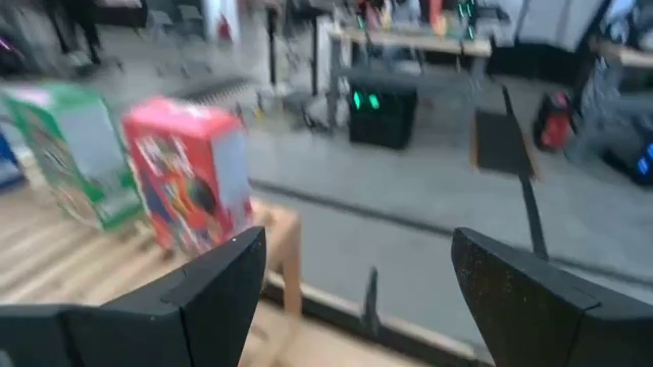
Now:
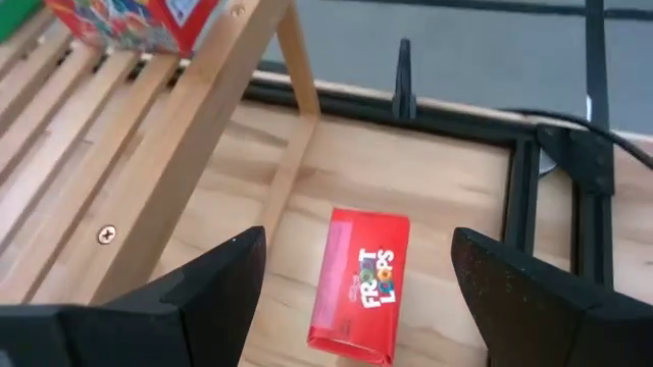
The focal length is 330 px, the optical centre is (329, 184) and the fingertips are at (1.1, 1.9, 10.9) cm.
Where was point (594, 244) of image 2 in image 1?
out of view
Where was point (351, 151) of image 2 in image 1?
[320, 353]
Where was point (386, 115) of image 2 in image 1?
[353, 325]
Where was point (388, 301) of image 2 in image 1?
out of view
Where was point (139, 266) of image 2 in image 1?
out of view
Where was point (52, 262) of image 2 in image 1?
out of view
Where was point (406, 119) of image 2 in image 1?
[370, 333]
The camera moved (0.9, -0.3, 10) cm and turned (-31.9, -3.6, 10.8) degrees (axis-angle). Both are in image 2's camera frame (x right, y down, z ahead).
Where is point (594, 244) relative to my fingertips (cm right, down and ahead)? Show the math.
In image 1: out of view, so can't triangulate
Depth by eye: about 26.2 cm
Right of the camera: about 21.3 cm
Down from the camera: about 4.8 cm
Offset = (right, down, depth) - fingertips = (21.3, 4.8, 26.2) - (1.1, 1.9, 10.9) = (20.2, 2.9, 15.3) cm
Between the fingers? no
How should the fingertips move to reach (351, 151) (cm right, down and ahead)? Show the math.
In image 1: (320, 353)
Lens distortion: small
With the camera's turn undone = (320, 353) rotated by (31.9, 3.6, -10.8) degrees = (353, 154)
Disparity in y = 154 - 151 = 3 px, too small to triangulate
Depth by eye: about 35.0 cm
Right of the camera = (x - centre x) * depth / focal length = (351 - 329) * 35.0 / 330 = 2.3 cm
Down from the camera = (y - centre y) * depth / focal length = (151 - 184) * 35.0 / 330 = -3.5 cm
Offset = (right, down, depth) - fingertips = (2.3, -3.5, 35.0) - (1.1, 1.9, 10.9) = (1.2, -5.4, 24.1) cm
Between the fingers? no
